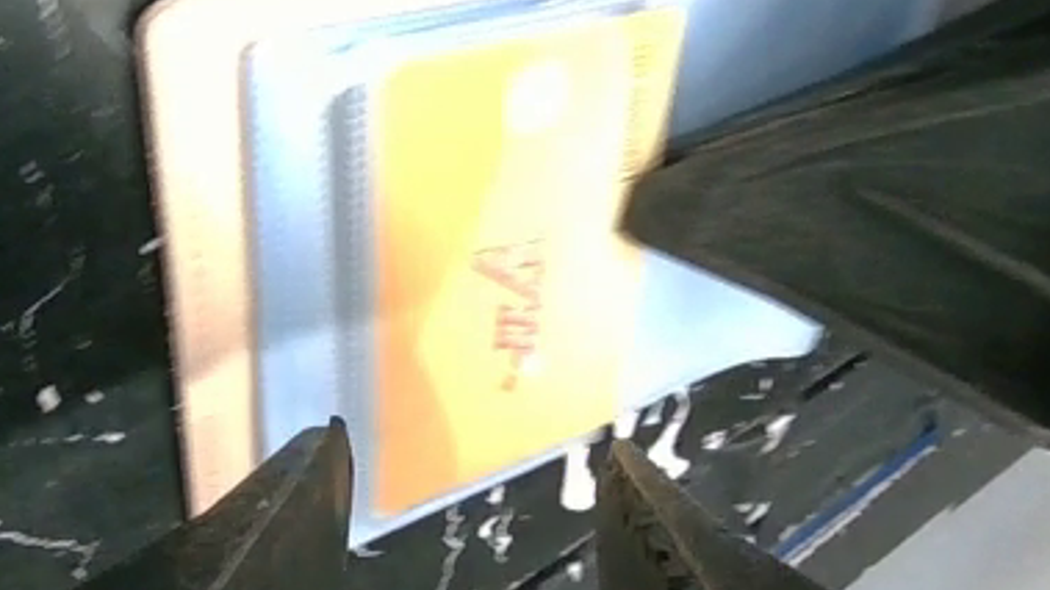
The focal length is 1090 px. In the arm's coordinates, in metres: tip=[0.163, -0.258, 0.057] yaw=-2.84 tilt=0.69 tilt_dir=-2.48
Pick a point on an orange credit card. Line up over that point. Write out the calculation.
Orange credit card: pixel (511, 145)
Where the gripper would land: (346, 335)
Gap right in the picture ≈ 0.030 m
Gap up in the picture ≈ 0.024 m
Picture right, in the arm's axes = (cos(yaw), sin(yaw)) = (cos(-2.84), sin(-2.84)) = (-0.955, -0.297)
Picture up, in the arm's axes = (-sin(yaw), cos(yaw)) = (0.297, -0.955)
Move = gap right · picture right + gap up · picture up = 0.030 · (-0.955, -0.297) + 0.024 · (0.297, -0.955) = (-0.022, -0.032) m
Target = tip + move = (0.163, -0.258) + (-0.022, -0.032) = (0.141, -0.290) m
Length of the move = √((-0.022)² + (-0.032)²) = 0.039 m
Already lined up (within 0.02 m)? 0.039 ≥ 0.02, so no
